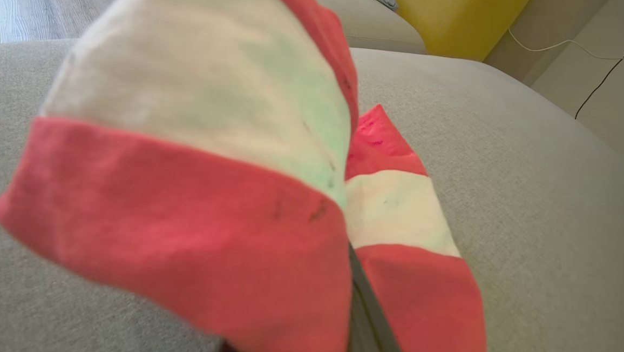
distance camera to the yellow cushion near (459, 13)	28.0 inches.
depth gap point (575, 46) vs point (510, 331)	22.7 inches.
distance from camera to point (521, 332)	5.7 inches.
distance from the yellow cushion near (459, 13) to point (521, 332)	32.2 inches.
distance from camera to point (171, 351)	4.2 inches.
